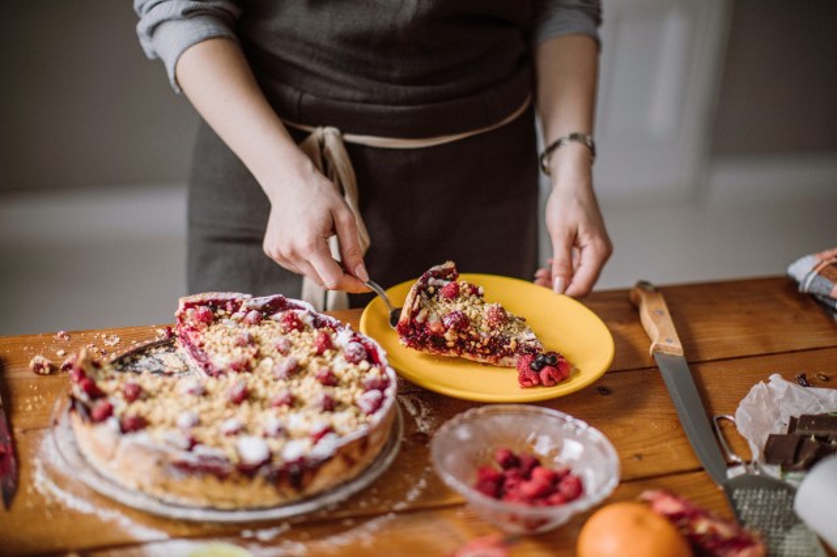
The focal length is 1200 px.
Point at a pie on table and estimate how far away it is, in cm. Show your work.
Position in the image: (239, 405)
Endpoints: (72, 429), (394, 385)
Span in the image = √((394 - 72)² + (429 - 385)²) = 325 px
Physical span ≈ 24.9 cm
Distance = focal length · physical span / span in the image = 1200 · 24.9 / 325 = 91.9 cm
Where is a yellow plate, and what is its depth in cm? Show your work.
Position in the image: (492, 381)
Endpoints: (361, 331), (612, 341)
Span in the image = √((612 - 361)² + (341 - 331)²) = 251 px
Physical span ≈ 23.1 cm
Distance = focal length · physical span / span in the image = 1200 · 23.1 / 251 = 110.4 cm
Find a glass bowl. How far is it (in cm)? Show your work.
Position in the image: (530, 438)
Endpoints: (430, 447), (619, 473)
Span in the image = √((619 - 430)² + (473 - 447)²) = 191 px
Physical span ≈ 15.0 cm
Distance = focal length · physical span / span in the image = 1200 · 15.0 / 191 = 94.2 cm
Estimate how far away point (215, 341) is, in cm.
99.7
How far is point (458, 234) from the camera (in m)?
1.360
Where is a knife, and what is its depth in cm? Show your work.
Position in the image: (678, 378)
Endpoints: (641, 281), (719, 483)
Span in the image = √((719 - 641)² + (483 - 281)²) = 217 px
Physical span ≈ 19.5 cm
Distance = focal length · physical span / span in the image = 1200 · 19.5 / 217 = 107.8 cm
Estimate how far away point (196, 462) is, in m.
0.862
